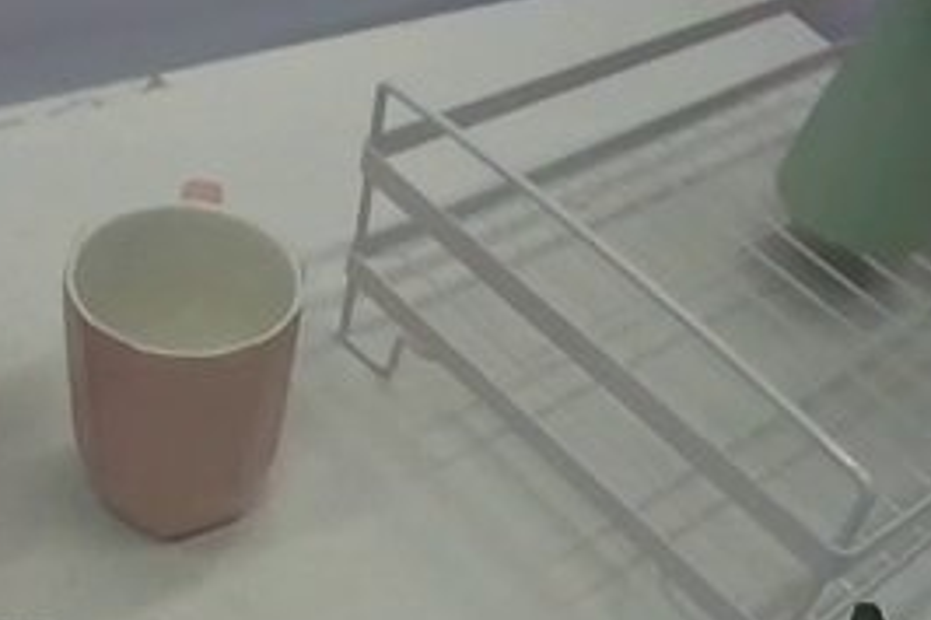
From the camera, how far is the pink cup at (183, 302) (cm)? No need to be exact. Digits only.
51

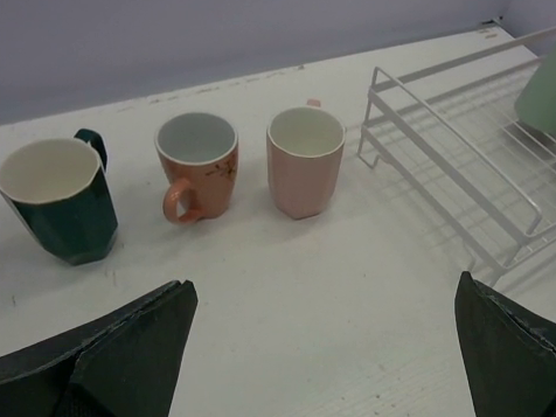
From the camera, how far is the beige cup at (305, 134) (cm)? No need to be exact. Digits only.
51

